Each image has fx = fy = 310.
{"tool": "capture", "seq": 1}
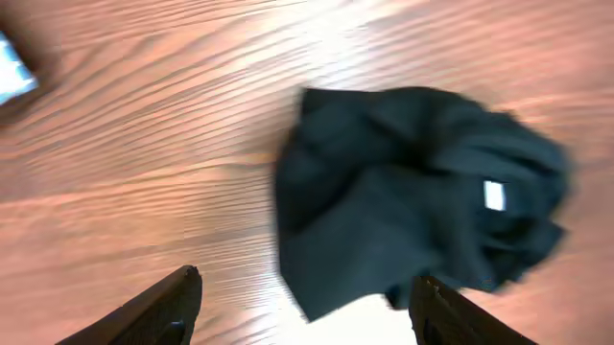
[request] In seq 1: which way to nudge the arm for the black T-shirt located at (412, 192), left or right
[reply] right
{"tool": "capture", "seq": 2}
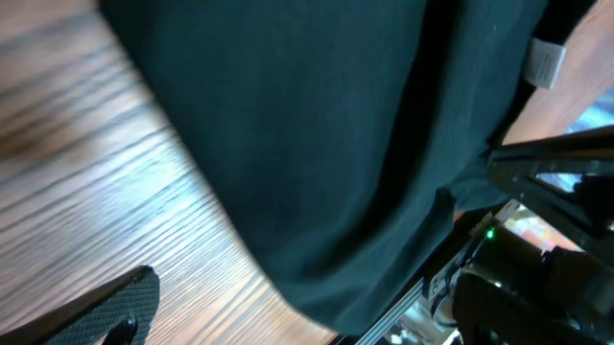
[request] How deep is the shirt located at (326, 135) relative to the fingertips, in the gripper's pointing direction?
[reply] 7.5 centimetres
